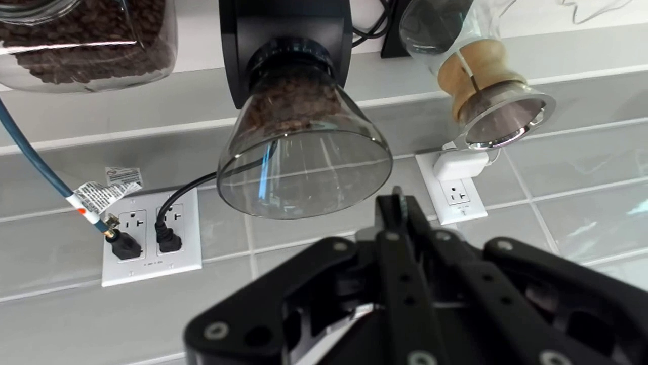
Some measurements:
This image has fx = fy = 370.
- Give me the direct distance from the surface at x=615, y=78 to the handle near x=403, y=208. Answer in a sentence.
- Measured point to point, the surface at x=615, y=78 and the handle near x=403, y=208 are 729 mm apart.
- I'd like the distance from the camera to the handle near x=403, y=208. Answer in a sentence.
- The camera sees the handle near x=403, y=208 at a depth of 152 mm.
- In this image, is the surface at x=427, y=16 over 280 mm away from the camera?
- yes
